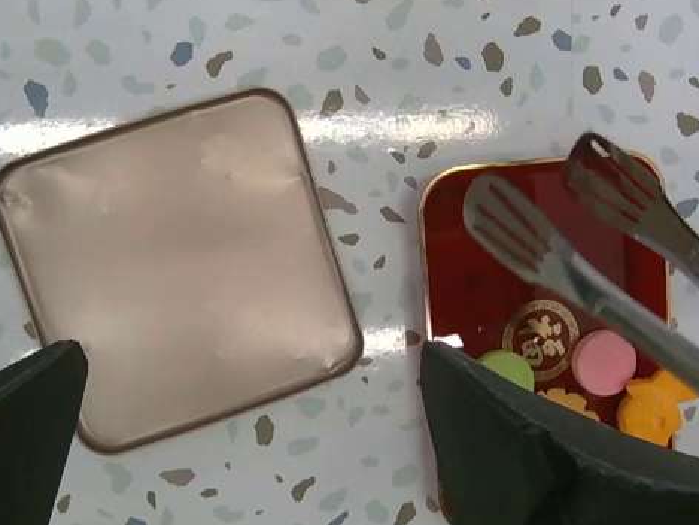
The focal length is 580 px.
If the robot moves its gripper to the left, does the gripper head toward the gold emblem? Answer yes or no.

no

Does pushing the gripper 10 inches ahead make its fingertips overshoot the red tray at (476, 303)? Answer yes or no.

yes

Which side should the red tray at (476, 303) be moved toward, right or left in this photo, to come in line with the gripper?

left

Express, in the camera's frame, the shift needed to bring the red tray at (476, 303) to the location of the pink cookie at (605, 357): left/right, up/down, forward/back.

right 3.5 inches, down 1.4 inches, forward 0.2 inches

